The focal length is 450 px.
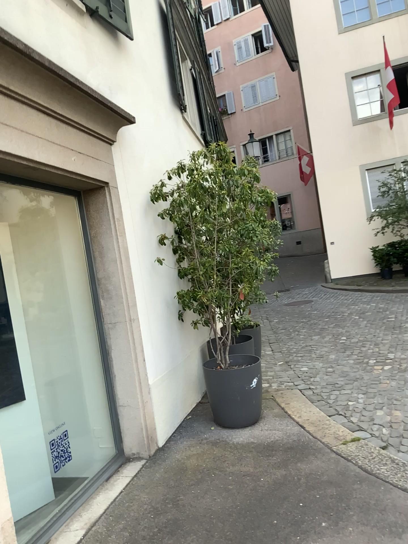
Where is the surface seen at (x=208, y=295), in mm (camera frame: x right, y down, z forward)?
(33, 238, 4309)

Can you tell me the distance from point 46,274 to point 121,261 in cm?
69

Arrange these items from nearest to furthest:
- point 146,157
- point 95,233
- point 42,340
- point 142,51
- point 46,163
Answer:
point 46,163 < point 95,233 < point 42,340 < point 146,157 < point 142,51

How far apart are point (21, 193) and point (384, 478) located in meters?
3.40

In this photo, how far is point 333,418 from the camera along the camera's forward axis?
386 centimetres

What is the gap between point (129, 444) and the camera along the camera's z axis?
361 cm

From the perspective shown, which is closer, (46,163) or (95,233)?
(46,163)

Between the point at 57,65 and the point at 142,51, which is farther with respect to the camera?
the point at 142,51

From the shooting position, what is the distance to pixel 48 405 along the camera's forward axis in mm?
3848

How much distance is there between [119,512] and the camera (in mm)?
2789

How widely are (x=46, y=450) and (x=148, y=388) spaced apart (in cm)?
103

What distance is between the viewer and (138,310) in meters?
3.68

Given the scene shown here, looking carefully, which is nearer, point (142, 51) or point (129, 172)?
point (129, 172)

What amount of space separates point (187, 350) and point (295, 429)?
56.4 inches

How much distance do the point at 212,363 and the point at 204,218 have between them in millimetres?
1380

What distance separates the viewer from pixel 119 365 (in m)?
3.59

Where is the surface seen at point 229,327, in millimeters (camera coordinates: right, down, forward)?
(234, 539, 4289)

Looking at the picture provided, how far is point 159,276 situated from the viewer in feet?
13.9

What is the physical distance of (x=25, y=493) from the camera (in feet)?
11.6

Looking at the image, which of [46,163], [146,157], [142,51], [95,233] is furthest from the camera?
[142,51]

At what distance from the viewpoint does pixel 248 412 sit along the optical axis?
3.92 metres

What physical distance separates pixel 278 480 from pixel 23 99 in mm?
2801

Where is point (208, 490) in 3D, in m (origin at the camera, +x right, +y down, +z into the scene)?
(0.02, 1.42, 2.91)
